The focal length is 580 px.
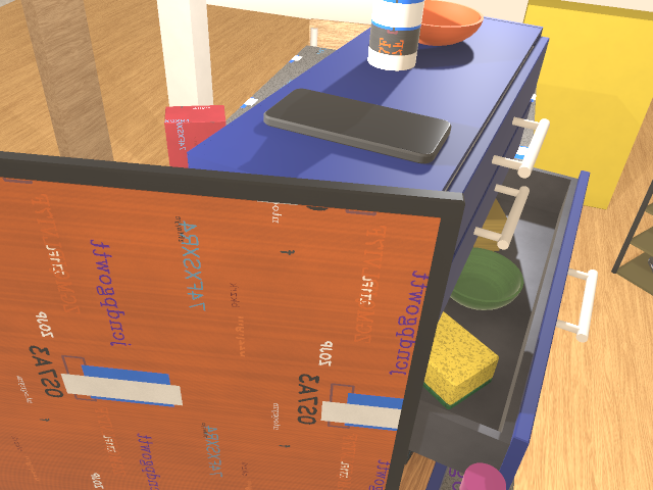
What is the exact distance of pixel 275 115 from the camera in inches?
18.13

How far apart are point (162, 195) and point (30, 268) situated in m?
0.088

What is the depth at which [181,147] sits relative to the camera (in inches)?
40.54

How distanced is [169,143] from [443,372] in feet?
2.252

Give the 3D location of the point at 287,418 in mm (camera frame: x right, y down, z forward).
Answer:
(-23, 101, 341)

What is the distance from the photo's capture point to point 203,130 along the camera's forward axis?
1.018 metres

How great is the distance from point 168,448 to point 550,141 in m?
2.719

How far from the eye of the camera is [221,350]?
1.019 ft

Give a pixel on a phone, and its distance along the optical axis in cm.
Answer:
(360, 125), 45.5 cm

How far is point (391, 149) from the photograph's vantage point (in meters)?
0.429

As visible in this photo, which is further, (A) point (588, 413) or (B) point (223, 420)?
(A) point (588, 413)

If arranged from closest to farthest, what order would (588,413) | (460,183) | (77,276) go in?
(77,276)
(460,183)
(588,413)

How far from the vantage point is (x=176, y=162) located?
1.046m

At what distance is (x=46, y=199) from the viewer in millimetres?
261

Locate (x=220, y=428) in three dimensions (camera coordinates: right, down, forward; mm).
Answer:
(-64, 111, 352)

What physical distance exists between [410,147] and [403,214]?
0.192m

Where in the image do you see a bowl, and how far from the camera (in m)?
[448,17], 0.680 m

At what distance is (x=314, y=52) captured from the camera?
1788mm

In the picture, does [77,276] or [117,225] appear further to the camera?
[77,276]
